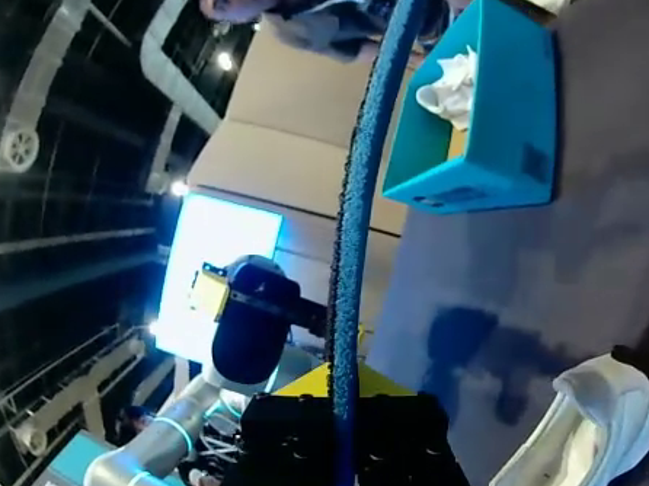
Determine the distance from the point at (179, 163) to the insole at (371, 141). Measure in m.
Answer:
6.28 m
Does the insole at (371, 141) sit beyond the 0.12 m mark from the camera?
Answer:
no
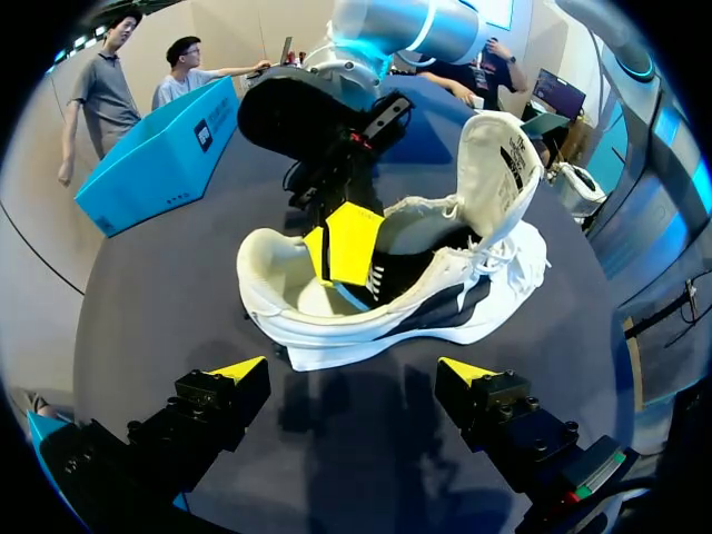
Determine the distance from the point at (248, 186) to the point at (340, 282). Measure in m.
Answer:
0.29 m
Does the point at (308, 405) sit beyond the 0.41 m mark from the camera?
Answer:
no
